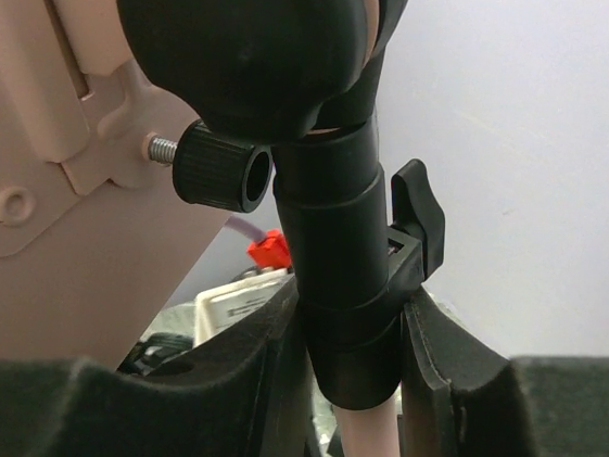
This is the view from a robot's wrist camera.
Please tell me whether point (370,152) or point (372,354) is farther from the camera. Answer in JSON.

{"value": "point (372,354)"}

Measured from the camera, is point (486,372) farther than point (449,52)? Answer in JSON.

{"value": false}

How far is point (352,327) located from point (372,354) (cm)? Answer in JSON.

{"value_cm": 1}

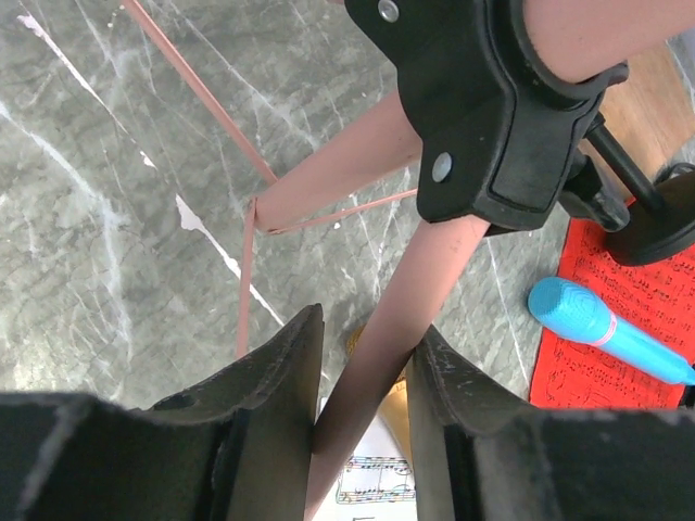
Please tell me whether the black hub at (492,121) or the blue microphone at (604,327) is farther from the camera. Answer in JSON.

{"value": "blue microphone"}

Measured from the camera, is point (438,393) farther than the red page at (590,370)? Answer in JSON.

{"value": false}

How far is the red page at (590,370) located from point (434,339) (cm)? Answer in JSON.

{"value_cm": 36}

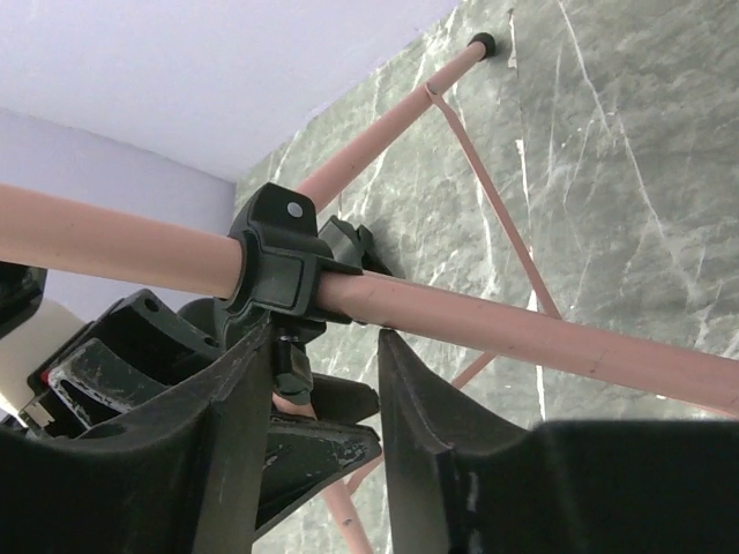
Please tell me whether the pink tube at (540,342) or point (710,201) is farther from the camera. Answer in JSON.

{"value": "point (710,201)"}

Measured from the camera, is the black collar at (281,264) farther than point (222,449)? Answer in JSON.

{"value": true}

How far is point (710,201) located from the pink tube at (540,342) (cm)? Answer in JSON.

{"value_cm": 18}

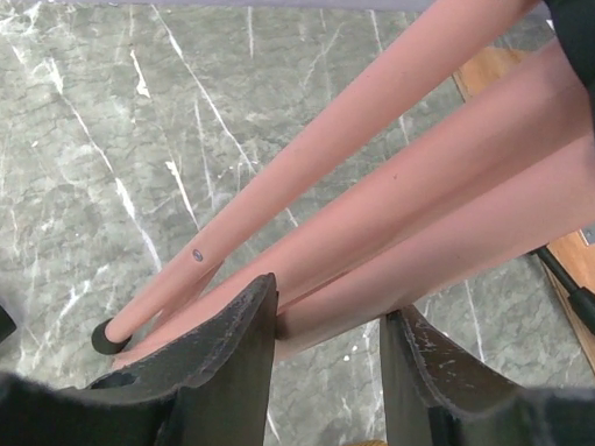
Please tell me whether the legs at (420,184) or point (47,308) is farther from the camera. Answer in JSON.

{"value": "point (47,308)"}

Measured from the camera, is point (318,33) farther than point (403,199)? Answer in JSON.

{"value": true}

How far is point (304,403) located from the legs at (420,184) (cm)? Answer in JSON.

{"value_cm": 26}

